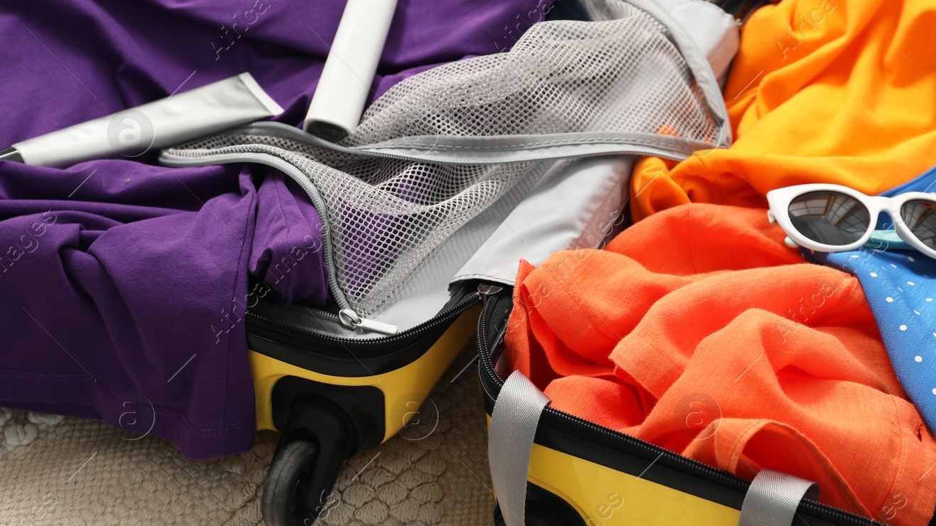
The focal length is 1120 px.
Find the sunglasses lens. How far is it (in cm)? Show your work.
Location: (830, 216)
Edges: (788, 210), (871, 224)
Apparent size = √((871 − 788)² + (224 − 210)²) = 84 px
True size ≈ 5.9 cm
Distance = focal length × true size / apparent size = 1120 × 5.9 / 84 = 78.7 cm
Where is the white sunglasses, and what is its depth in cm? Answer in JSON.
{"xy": [861, 216], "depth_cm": 79.8}
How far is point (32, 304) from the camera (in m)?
0.73
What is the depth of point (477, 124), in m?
0.81
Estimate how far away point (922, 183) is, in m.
0.83
